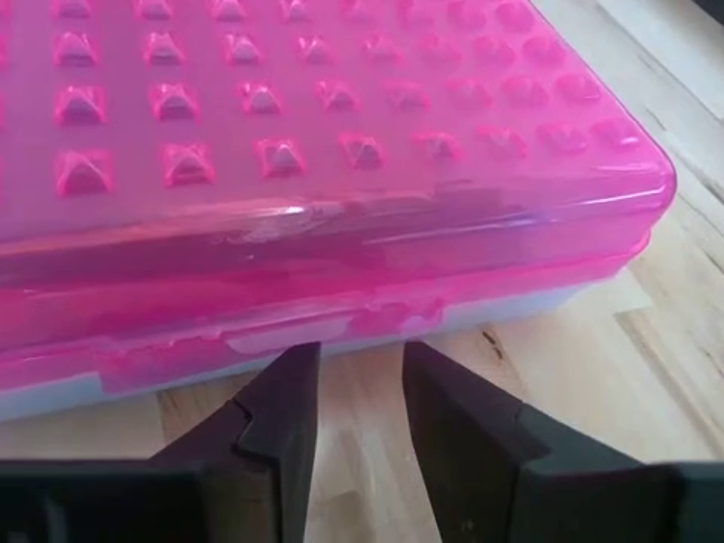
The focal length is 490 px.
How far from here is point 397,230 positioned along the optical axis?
0.327 ft

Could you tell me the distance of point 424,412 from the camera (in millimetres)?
91

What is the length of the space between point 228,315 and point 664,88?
0.302 metres

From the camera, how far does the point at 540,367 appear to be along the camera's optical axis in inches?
6.41

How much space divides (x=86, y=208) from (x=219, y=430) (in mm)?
45

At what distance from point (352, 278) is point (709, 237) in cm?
19.4

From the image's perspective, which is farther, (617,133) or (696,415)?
(696,415)

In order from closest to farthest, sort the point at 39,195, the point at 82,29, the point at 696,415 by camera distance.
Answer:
the point at 39,195 < the point at 82,29 < the point at 696,415

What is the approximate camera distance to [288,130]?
0.324 feet

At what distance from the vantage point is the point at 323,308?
0.364 ft

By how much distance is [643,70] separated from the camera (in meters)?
0.303

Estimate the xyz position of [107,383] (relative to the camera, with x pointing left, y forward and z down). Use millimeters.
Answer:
(57, 104, 25)

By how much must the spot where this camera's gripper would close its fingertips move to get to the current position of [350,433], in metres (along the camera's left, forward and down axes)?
(0.003, 0.024, 0.025)

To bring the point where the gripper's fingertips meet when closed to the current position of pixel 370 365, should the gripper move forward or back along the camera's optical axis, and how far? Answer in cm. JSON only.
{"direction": "forward", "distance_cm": 3.7}

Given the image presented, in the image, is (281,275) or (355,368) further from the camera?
(355,368)

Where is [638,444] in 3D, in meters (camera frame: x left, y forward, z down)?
(-0.084, 0.157, 0.053)

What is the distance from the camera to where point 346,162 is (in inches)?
3.85

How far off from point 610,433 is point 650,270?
7.9 centimetres

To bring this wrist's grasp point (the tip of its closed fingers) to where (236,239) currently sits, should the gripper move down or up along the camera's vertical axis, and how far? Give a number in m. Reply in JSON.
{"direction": "up", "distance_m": 0.025}

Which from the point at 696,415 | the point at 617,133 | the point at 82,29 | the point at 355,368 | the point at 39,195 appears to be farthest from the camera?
the point at 696,415

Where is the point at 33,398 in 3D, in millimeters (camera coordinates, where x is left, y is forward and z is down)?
(72, 100, 28)

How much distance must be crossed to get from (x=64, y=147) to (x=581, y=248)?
11.7 centimetres

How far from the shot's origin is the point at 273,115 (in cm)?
10.0

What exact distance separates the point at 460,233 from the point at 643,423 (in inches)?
4.07

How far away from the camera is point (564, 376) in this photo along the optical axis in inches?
6.43

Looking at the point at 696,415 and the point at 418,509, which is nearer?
the point at 418,509

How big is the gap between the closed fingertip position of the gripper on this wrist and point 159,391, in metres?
0.054
